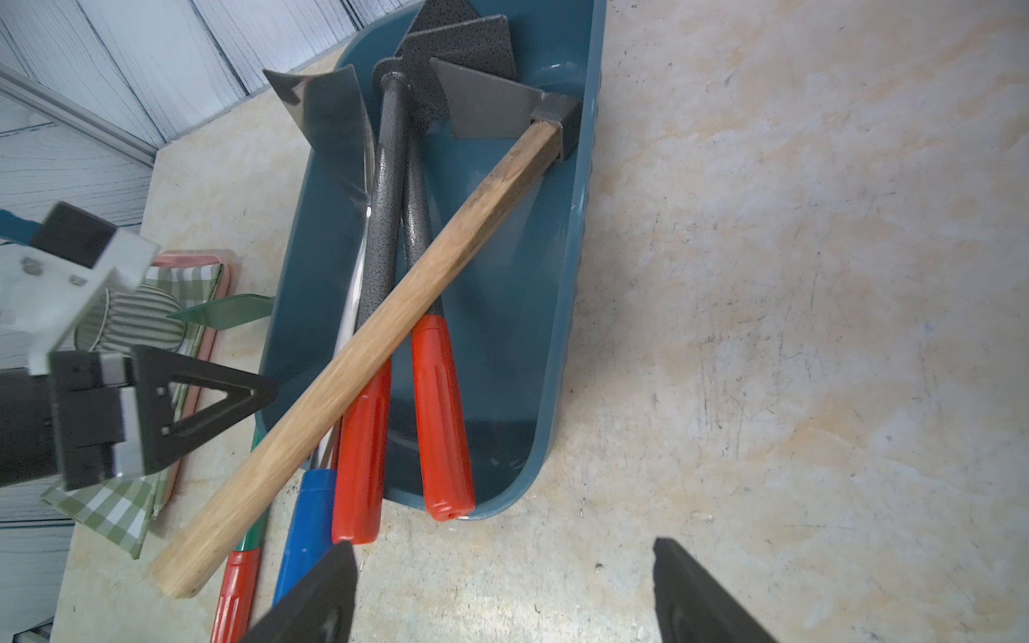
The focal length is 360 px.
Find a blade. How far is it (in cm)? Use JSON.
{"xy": [323, 99], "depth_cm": 26.5}
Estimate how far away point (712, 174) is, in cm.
24.4
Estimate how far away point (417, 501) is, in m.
0.197
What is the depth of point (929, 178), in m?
0.198
